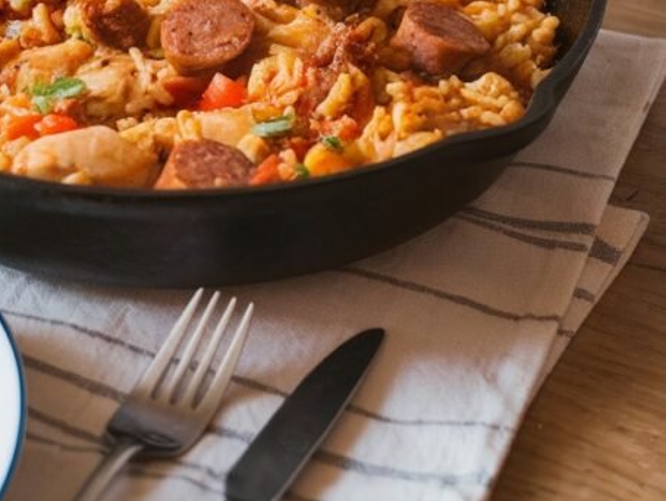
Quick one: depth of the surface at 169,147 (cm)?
81.0

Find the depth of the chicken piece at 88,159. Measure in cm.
78.0

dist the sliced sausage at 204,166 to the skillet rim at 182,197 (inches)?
2.2

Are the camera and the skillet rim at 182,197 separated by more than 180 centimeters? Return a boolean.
false

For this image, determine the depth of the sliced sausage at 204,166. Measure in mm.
783

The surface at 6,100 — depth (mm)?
840

